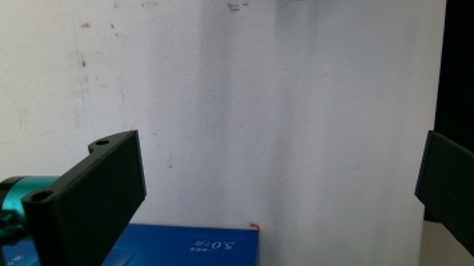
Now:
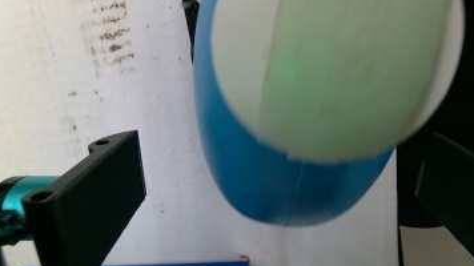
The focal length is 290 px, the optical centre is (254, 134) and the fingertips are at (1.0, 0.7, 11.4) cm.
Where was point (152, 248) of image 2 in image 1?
[154, 206]
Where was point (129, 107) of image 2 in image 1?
[147, 46]
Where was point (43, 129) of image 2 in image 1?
[48, 62]
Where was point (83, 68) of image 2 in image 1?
out of view
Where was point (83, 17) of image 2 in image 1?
out of view
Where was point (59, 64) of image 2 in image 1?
out of view
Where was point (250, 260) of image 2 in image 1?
[261, 229]
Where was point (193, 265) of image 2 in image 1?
[198, 228]
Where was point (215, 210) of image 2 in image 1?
[228, 171]
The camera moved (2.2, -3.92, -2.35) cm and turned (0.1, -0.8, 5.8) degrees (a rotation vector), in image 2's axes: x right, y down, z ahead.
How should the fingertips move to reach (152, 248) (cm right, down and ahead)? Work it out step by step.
In image 1: (154, 206)
Lens distortion: small
Without the rotation = (154, 206) rotated by (-0.1, 0.8, -5.8) degrees = (166, 216)
Shift in y = 216 − 248 = -32 px
Pixels from centre = 216 − 134 = 82 px
Depth = (focal length × move down − pixels from centre × move ahead) / shift = (290 × (-3.92) − 82 × (-2.35)) / (-32) = (-1136.8 − (-192.7)) / (-32) = -944.1 / (-32) = 29.5 cm
Right of the camera = (x − centre x) × depth / focal length = (152 − 254) × 29.5 / 290 = -10.4 cm
Down from the camera = (y − centre y) × depth / focal length = (248 − 134) × 29.5 / 290 = 11.6 cm
From the fingertips = (right, down, depth) − fingertips = (-10.4, 11.6, 29.5) − (1.0, 0.7, 11.4) = (-11.4, 10.9, 18.1) cm
Between the fingers? no
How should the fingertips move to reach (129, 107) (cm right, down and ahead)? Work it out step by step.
In image 1: (147, 46)
Lens distortion: small
Without the rotation = (147, 46) rotated by (-0.1, 0.8, -5.8) degrees = (143, 58)
Shift in y = 58 − 107 = -49 px
Pixels from centre = 58 − 134 = -76 px
Depth = (focal length × move down − pixels from centre × move ahead) / shift = (290 × (-3.92) − (-76) × (-2.35)) / (-49) = (-1136.8 − 178.6) / (-49) = -1315.4 / (-49) = 26.8 cm
Right of the camera = (x − centre x) × depth / focal length = (129 − 254) × 26.8 / 290 = -11.6 cm
Down from the camera = (y − centre y) × depth / focal length = (107 − 134) × 26.8 / 290 = -2.5 cm
From the fingertips = (right, down, depth) − fingertips = (-11.6, -2.5, 26.8) − (1.0, 0.7, 11.4) = (-12.6, -3.2, 15.4) cm
Between the fingers? no
